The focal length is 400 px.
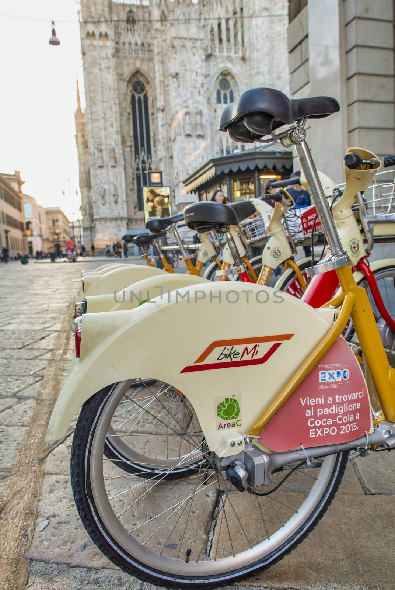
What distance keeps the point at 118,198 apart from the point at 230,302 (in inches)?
1364

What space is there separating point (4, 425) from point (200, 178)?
44.6 feet

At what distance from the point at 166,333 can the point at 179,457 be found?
3.20 ft

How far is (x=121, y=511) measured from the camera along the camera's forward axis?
5.18ft

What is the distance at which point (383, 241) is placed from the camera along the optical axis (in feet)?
8.06

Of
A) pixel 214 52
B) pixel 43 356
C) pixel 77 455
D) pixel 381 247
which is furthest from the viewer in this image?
pixel 214 52

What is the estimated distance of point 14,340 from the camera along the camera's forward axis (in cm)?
447

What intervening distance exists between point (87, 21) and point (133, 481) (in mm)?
39588

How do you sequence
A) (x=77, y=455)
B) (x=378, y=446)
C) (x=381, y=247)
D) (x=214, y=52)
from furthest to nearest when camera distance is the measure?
1. (x=214, y=52)
2. (x=381, y=247)
3. (x=378, y=446)
4. (x=77, y=455)

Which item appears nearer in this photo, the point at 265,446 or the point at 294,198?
the point at 265,446

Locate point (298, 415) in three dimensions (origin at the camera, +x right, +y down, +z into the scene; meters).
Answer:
(0.30, 0.36, 1.19)

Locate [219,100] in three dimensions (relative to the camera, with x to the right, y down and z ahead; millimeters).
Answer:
(1796, -16193, 33375)

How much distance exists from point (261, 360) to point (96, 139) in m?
36.3

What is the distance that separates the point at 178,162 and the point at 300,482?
31.1 meters

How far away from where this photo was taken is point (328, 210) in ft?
4.22

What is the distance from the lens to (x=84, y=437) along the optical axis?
107cm

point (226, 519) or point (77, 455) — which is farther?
point (226, 519)

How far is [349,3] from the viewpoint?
18.2ft

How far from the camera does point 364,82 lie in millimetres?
5590

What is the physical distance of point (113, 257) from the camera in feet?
99.9

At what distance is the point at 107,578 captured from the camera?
1.27 metres

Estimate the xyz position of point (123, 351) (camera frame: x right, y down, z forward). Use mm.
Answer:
(-197, 150, 1064)
